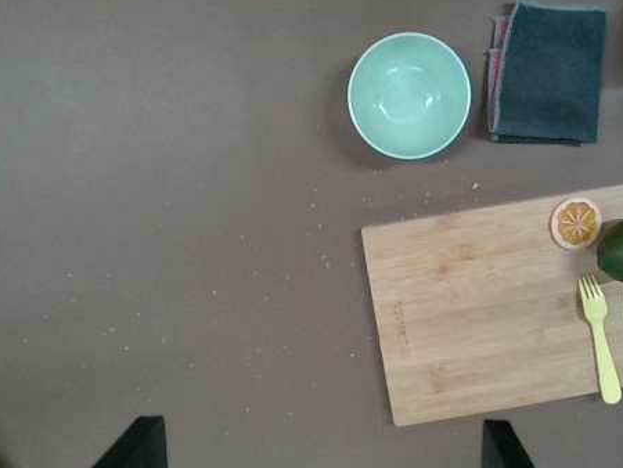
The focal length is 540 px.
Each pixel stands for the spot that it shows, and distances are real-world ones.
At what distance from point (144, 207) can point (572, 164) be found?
0.472 metres

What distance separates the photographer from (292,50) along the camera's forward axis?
1.861 feet

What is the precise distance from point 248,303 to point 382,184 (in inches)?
7.98

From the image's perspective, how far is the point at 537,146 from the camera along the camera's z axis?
562 mm

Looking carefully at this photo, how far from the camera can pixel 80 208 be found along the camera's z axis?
61.4 centimetres

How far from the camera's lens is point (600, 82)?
52.8 cm

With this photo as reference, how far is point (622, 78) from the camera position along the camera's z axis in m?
0.543

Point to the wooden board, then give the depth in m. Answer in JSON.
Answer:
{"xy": [515, 301], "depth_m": 0.579}

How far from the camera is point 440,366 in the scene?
1.963 feet

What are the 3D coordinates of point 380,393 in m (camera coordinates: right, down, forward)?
(0.081, 0.188, 0.625)

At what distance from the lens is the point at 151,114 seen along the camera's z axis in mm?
590

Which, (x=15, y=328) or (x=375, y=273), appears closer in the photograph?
(x=375, y=273)

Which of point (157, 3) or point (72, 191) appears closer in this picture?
point (157, 3)

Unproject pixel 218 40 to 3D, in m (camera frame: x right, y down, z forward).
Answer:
(-0.096, -0.202, 0.572)

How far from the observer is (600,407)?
60.7 centimetres

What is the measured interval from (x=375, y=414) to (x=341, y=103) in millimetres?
361

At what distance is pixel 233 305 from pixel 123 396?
174 millimetres
